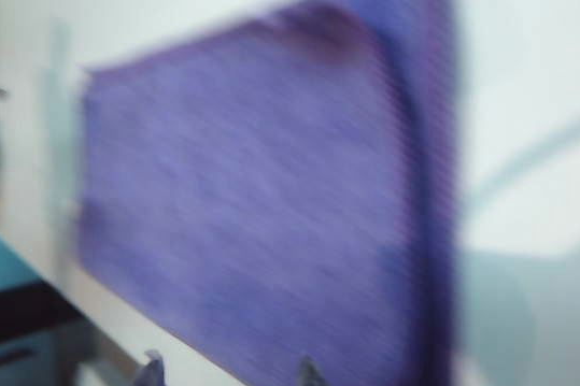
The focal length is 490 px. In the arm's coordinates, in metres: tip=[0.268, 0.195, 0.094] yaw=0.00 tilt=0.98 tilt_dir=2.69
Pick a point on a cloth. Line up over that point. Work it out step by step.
Cloth: pixel (273, 184)
Going straight down, the gripper lands at: (431, 288)
Gap right in the picture ≈ -0.072 m
Gap up in the picture ≈ 0.016 m
Picture right, in the arm's axes = (cos(yaw), sin(yaw)) = (cos(0.00), sin(0.00)) = (1.000, 0.000)
Picture up, in the arm's axes = (-sin(yaw), cos(yaw)) = (0.000, 1.000)
Move = gap right × picture right + gap up × picture up = -0.072 × (1.000, 0.000) + 0.016 × (0.000, 1.000) = (-0.072, 0.016) m
New position = tip + move = (0.268, 0.195) + (-0.072, 0.016) = (0.196, 0.211) m
Length of the move = √((-0.072)² + 0.016²) = 0.074 m
Lined up before moving (within 0.02 m)? 0.074 ≥ 0.02, so no
